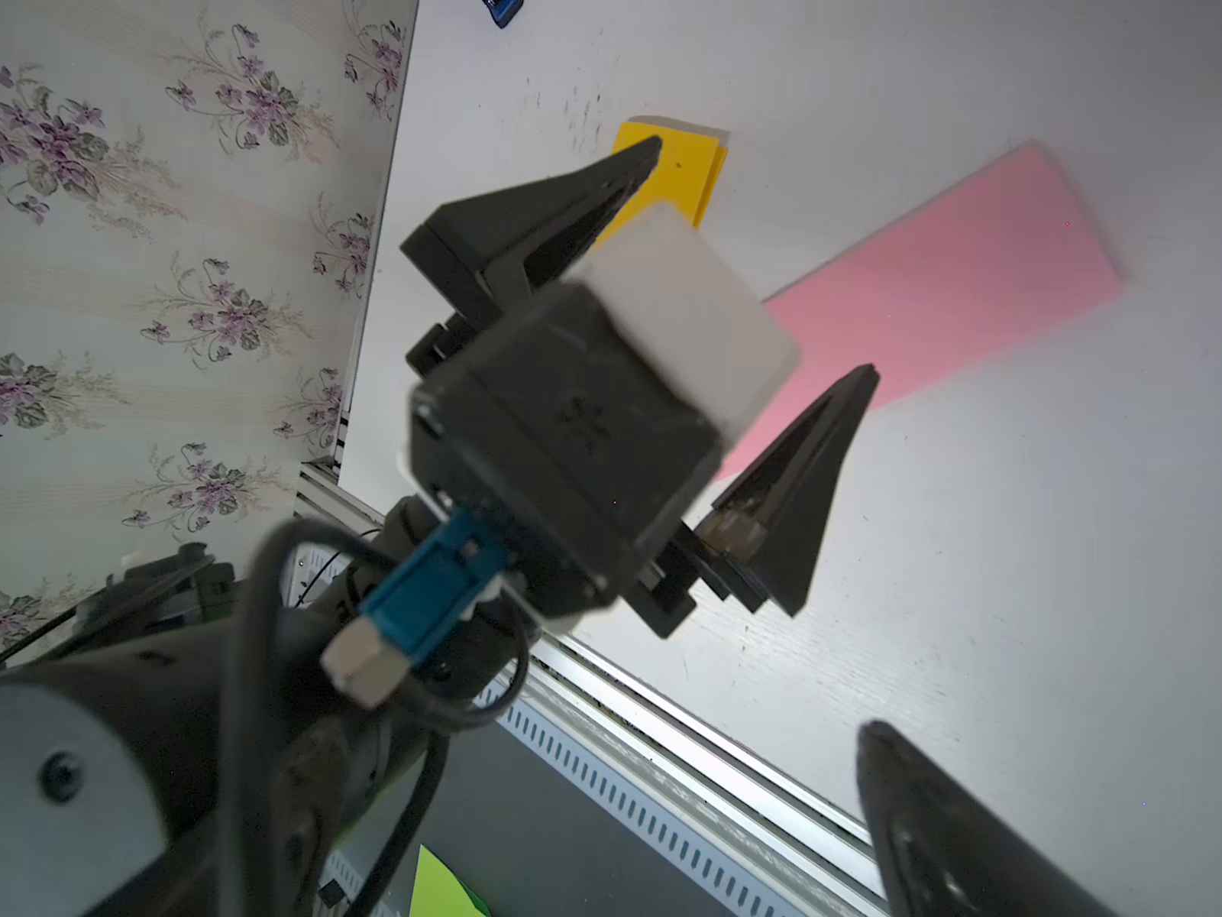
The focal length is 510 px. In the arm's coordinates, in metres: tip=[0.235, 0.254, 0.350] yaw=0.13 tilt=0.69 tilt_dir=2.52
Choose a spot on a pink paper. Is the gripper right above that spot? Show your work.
Pink paper: pixel (990, 265)
Going straight down, the gripper lands at: (826, 522)
Offset right in the picture ≈ 0.097 m
Offset up in the picture ≈ 0.167 m
Picture right, in the arm's axes = (cos(yaw), sin(yaw)) = (cos(0.13), sin(0.13)) = (0.992, 0.130)
Picture up, in the arm's axes = (-sin(yaw), cos(yaw)) = (-0.130, 0.992)
Move = offset right · picture right + offset up · picture up = 0.097 · (0.992, 0.130) + 0.167 · (-0.130, 0.992) = (0.075, 0.178) m
Target = tip + move = (0.235, 0.254) + (0.075, 0.178) = (0.310, 0.432) m
Distance to move = √(0.075² + 0.178²) = 0.193 m
Lined up (within 0.02 m)? 0.193 ≥ 0.02, so no
